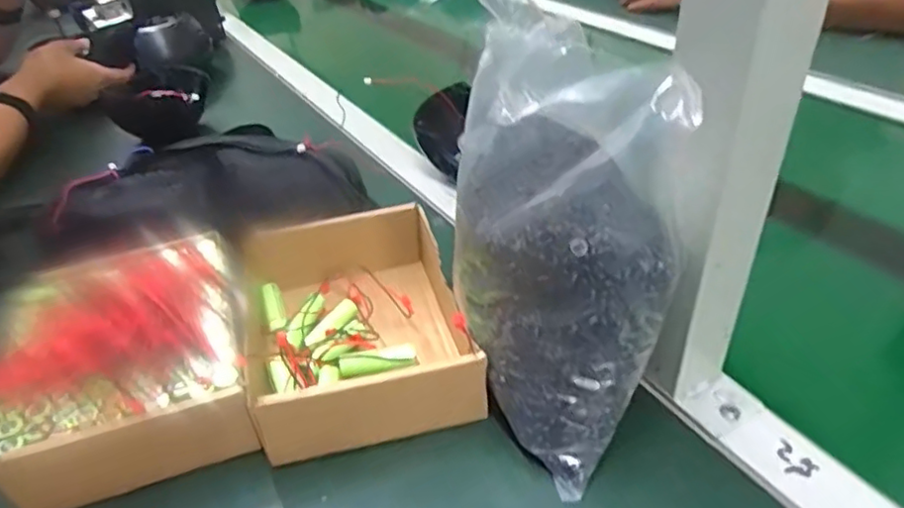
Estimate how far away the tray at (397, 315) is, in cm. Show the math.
Opposite edges: (249, 413), (486, 360)
True span ≈ 16.0 cm
Apparent span = √((486 − 249)² + (413 − 360)²) = 243 px
Focal length ≈ 630 px
Depth = focal length × true span ÷ apparent span = 630 × 16.0 ÷ 243 = 41.5 cm
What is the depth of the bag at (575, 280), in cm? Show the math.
Opposite edges: (619, 65), (565, 502)
True span ≈ 23.8 cm
Apparent span = √((619 − 565)² + (502 − 65)²) = 440 px
Depth = focal length × true span ÷ apparent span = 630 × 23.8 ÷ 440 = 34.1 cm
